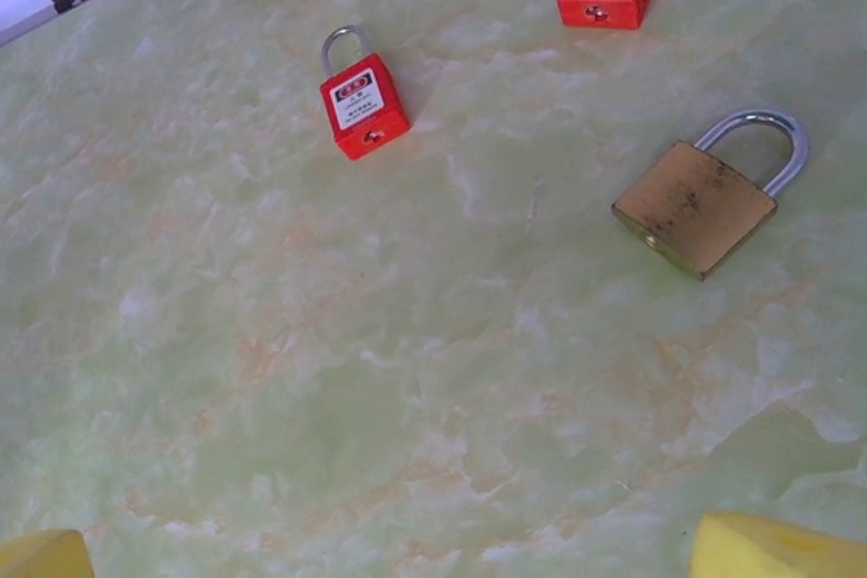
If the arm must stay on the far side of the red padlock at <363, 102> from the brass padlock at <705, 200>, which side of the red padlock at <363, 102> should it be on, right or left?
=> left
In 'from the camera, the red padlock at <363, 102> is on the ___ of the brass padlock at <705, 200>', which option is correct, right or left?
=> left
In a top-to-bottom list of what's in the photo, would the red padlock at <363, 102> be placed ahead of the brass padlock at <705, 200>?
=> yes
